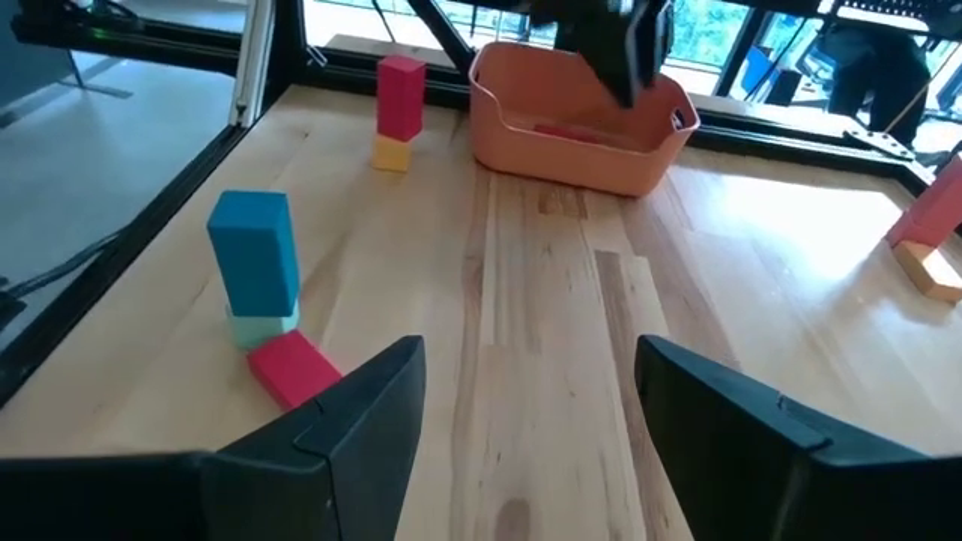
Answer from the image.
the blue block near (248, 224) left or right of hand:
left
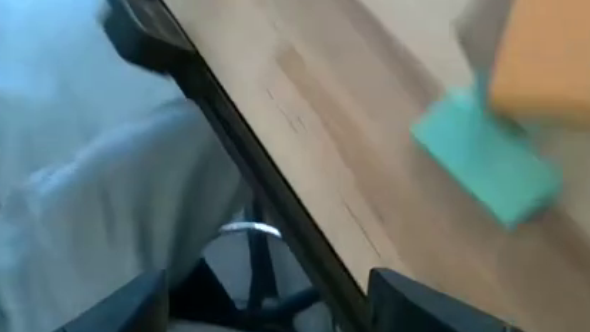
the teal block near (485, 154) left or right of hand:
right
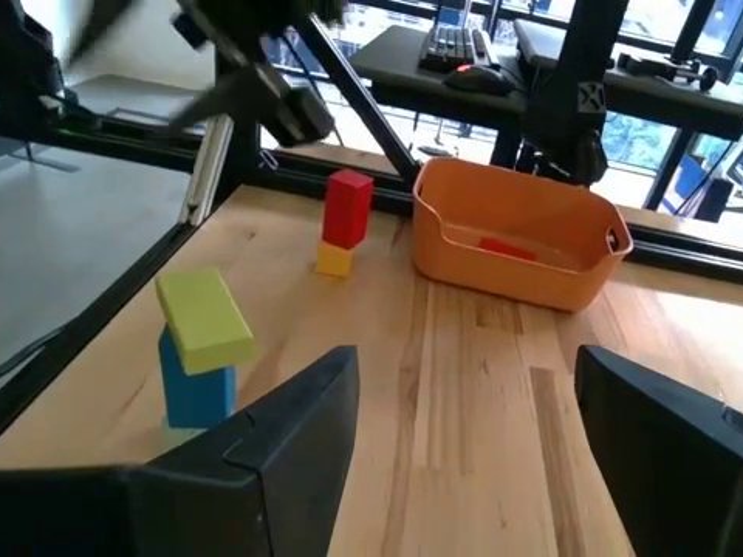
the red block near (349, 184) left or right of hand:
left
